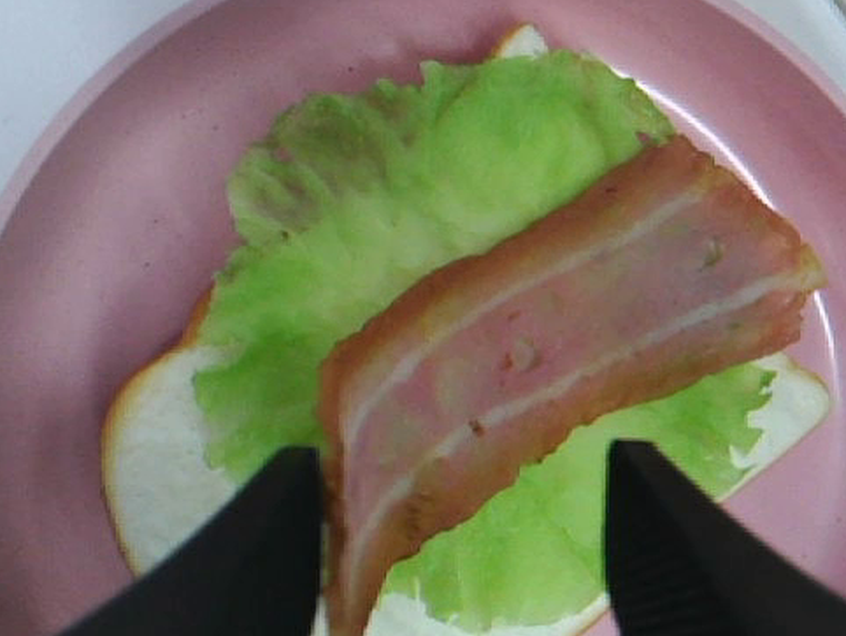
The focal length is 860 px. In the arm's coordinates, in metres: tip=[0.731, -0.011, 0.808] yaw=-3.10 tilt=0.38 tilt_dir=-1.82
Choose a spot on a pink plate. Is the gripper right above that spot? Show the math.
Pink plate: at (106, 236)
Where the gripper would land: (422, 435)
Error right in the picture ≈ -0.064 m
Error up in the picture ≈ 0.040 m
Picture right, in the arm's axes = (cos(yaw), sin(yaw)) = (cos(-3.10), sin(-3.10)) = (-0.999, -0.042)
Picture up, in the arm's axes = (-sin(yaw), cos(yaw)) = (0.042, -0.999)
Move = error right · picture right + error up · picture up = -0.064 · (-0.999, -0.042) + 0.040 · (0.042, -0.999) = (0.066, -0.037) m
Target = tip + move = (0.731, -0.011) + (0.066, -0.037) = (0.797, -0.048) m
Distance to move = √(0.066² + (-0.037)²) = 0.076 m
Lined up (within 0.02 m)? 0.076 ≥ 0.02, so no
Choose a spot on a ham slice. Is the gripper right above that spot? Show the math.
Ham slice: at (664, 280)
Where the gripper would land: (422, 435)
Error right in the picture ≈ 0.048 m
Error up in the picture ≈ 0.032 m
Picture right, in the arm's axes = (cos(yaw), sin(yaw)) = (cos(-3.10), sin(-3.10)) = (-0.999, -0.042)
Picture up, in the arm's axes = (-sin(yaw), cos(yaw)) = (0.042, -0.999)
Move = error right · picture right + error up · picture up = 0.048 · (-0.999, -0.042) + 0.032 · (0.042, -0.999) = (-0.047, -0.034) m
Target = tip + move = (0.731, -0.011) + (-0.047, -0.034) = (0.684, -0.045) m
Distance to move = √((-0.047)² + (-0.034)²) = 0.058 m
Lined up (within 0.02 m)? 0.058 ≥ 0.02, so no
